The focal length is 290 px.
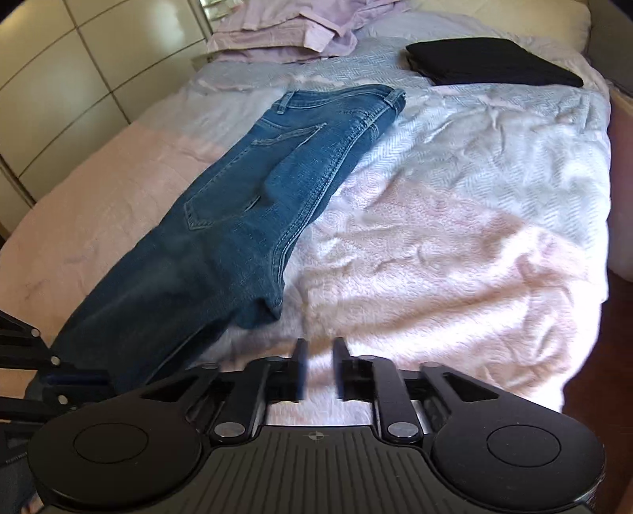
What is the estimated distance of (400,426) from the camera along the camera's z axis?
0.059 m

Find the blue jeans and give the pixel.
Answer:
(253, 197)

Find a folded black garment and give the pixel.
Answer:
[491, 61]

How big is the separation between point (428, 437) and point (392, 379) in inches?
1.05

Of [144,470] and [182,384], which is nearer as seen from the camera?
[144,470]

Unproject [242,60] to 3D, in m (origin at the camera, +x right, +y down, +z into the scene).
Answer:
(-0.209, -0.577, 0.618)

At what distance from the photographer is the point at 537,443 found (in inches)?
1.72

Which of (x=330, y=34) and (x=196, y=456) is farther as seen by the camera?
(x=330, y=34)

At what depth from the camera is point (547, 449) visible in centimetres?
4.1

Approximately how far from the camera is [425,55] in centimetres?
36.6

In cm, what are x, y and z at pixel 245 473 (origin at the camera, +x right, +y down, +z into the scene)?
(-1.4, 3.7, 4.5)

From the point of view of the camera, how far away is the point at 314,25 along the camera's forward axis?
1.694ft

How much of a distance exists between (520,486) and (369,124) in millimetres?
326

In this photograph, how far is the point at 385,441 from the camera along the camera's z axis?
5.5 centimetres

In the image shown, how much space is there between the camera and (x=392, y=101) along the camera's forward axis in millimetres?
297

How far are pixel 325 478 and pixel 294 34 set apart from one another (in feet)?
2.478

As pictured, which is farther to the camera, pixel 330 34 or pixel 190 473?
pixel 330 34

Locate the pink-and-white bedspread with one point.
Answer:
(454,245)

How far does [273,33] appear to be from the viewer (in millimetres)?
512
